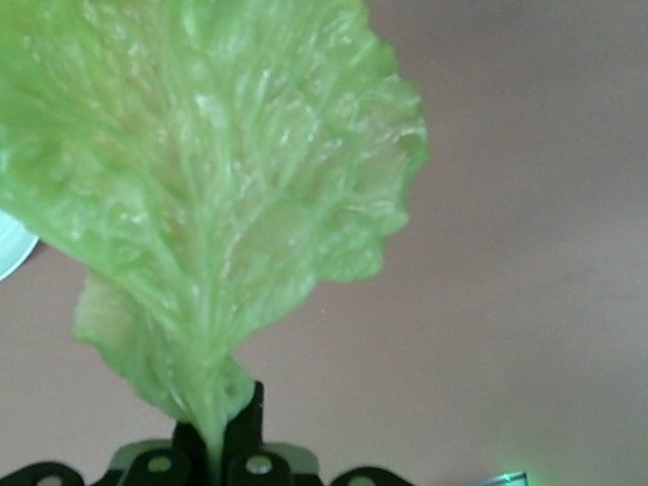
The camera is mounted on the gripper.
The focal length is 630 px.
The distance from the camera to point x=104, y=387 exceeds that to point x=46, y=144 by 423 millimeters.
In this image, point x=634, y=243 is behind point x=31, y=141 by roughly 451 millimeters.
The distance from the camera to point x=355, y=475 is 116 millimeters.
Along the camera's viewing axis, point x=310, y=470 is 133 millimeters out.
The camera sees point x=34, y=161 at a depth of 112 millimeters.
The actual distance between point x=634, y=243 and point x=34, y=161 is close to 553 millimeters.
